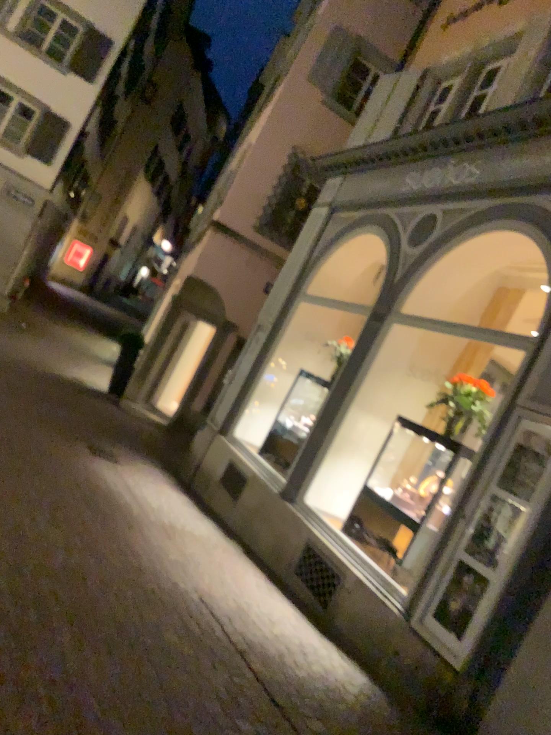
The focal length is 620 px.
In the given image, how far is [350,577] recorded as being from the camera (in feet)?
15.5

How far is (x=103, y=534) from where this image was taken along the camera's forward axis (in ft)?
14.7

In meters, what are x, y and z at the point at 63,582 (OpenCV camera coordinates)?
(-1.14, 1.20, 3.33)

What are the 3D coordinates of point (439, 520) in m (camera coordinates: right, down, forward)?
(1.21, 1.18, 4.54)

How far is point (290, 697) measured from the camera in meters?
3.20

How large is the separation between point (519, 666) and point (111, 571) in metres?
2.43

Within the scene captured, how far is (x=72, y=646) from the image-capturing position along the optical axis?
106 inches

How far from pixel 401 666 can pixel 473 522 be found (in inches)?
39.5

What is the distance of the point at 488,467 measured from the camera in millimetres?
4059

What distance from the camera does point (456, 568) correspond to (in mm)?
3963

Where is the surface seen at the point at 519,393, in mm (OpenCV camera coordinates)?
(1617, 222, 4082)

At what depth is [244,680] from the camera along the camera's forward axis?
3.18 metres

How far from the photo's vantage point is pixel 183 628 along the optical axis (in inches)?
137

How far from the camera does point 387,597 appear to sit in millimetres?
4355
